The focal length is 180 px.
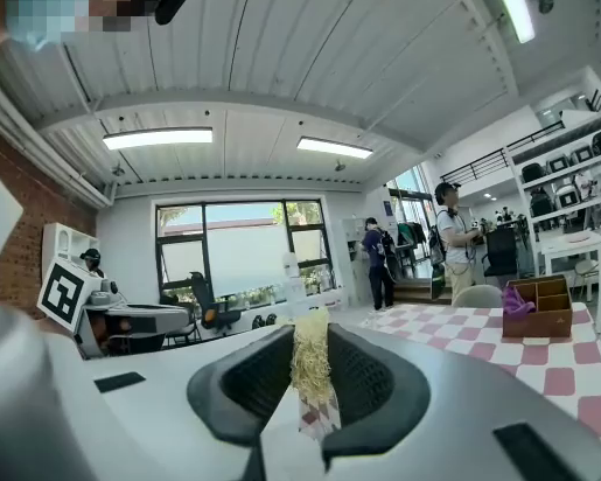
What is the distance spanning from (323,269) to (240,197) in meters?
2.40

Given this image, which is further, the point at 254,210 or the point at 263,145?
the point at 254,210

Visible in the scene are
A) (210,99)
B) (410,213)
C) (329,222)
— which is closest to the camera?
(210,99)

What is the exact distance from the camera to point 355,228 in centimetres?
362.4

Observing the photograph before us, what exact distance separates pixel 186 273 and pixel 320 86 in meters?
3.63

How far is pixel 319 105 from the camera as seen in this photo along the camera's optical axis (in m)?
1.85

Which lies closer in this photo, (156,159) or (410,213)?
(156,159)

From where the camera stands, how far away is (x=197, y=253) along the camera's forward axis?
124.84 inches

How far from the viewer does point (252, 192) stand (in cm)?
345.3

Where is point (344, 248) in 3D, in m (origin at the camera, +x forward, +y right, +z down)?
(3.513, 0.900, 0.156)

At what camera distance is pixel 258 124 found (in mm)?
2015

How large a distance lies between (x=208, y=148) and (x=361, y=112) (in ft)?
7.29

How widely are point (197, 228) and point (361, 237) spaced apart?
334.0 centimetres

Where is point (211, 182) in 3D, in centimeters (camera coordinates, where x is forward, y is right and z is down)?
(309.1, -168.8, -108.5)

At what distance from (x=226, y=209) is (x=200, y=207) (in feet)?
1.79

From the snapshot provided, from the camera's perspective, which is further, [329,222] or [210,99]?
[329,222]

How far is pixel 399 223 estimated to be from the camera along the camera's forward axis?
4659 mm

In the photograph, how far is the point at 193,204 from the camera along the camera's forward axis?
3.26m

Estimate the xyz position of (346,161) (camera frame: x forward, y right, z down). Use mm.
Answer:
(3285, 900, -1585)

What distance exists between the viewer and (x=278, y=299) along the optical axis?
3521 mm

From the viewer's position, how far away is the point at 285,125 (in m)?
2.11

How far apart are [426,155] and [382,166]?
104.4 cm

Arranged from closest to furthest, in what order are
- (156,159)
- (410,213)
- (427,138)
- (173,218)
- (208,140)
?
(208,140) < (156,159) < (427,138) < (173,218) < (410,213)
